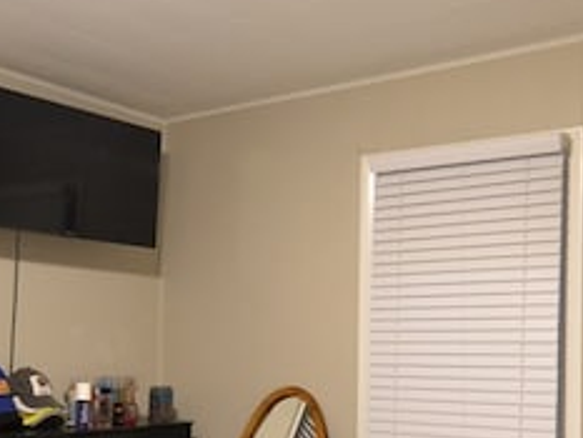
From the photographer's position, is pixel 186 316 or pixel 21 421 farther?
pixel 186 316

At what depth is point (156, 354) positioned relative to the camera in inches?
167

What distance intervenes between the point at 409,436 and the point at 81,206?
1.79m

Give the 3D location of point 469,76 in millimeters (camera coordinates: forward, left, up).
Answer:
(3342, -723, 563)

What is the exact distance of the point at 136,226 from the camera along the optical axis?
158 inches

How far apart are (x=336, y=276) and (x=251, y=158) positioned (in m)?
0.79

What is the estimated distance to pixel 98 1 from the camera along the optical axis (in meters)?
2.97

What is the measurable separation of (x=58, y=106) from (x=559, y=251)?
2.23 meters

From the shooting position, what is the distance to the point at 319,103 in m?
3.81

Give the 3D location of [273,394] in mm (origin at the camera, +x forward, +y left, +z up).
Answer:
(3640, 79, -805)

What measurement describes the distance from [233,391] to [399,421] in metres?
0.95

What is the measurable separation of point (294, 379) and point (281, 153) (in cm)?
106

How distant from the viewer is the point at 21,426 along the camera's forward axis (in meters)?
3.29

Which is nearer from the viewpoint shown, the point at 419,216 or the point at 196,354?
the point at 419,216

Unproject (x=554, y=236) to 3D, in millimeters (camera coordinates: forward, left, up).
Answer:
(2999, -988, -70)

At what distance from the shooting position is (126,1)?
2952mm

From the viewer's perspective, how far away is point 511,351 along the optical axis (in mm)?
3025

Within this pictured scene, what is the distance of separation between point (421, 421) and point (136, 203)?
1762mm

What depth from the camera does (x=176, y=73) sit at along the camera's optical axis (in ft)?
12.1

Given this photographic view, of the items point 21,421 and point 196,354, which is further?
point 196,354

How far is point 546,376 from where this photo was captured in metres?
2.93
